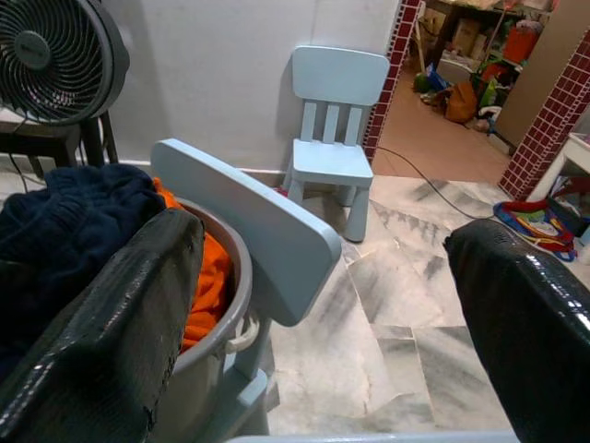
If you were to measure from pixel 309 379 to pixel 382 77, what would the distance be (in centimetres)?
111.9

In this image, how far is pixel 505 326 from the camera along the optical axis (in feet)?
0.251

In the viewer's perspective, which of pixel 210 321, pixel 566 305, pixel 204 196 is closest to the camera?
pixel 566 305

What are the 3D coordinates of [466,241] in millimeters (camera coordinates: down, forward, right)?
(6, 94, 43)

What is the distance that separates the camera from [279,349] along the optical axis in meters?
1.102

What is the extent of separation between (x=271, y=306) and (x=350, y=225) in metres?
0.940

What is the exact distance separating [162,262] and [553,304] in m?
0.071

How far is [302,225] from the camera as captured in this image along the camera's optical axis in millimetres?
494

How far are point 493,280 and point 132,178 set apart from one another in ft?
1.517

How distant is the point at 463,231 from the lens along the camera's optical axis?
99 millimetres

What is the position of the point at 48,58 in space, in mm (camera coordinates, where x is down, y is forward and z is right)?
(-303, 717, -468)

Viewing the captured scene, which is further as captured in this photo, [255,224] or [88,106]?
[88,106]

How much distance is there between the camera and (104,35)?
0.725 m

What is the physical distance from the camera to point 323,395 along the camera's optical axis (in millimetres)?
1014

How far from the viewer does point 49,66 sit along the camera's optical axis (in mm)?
727

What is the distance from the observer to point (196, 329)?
0.453 m

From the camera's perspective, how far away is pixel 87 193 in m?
0.433

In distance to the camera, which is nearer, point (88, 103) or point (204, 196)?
point (204, 196)

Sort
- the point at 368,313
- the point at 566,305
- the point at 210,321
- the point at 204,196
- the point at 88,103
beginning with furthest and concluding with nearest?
the point at 368,313 → the point at 88,103 → the point at 204,196 → the point at 210,321 → the point at 566,305

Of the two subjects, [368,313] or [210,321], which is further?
[368,313]

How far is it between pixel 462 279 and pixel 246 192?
457 mm

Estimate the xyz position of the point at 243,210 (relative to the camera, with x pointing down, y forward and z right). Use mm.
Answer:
(-11, 548, -74)

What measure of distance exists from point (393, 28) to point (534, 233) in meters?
1.116
